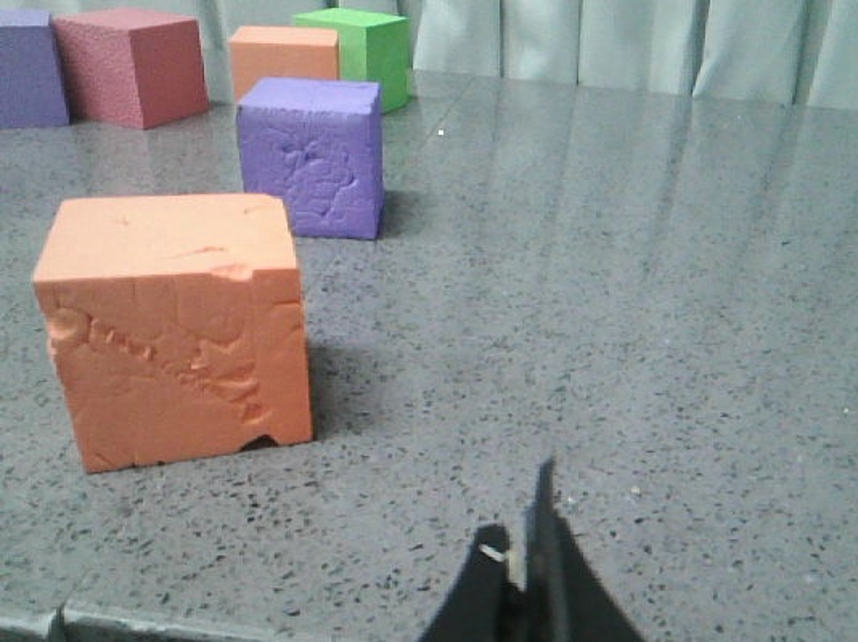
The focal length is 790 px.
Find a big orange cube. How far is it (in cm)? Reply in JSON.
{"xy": [169, 292], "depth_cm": 20.4}
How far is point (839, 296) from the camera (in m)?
0.360
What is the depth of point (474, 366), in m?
0.286
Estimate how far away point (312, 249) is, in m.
0.365
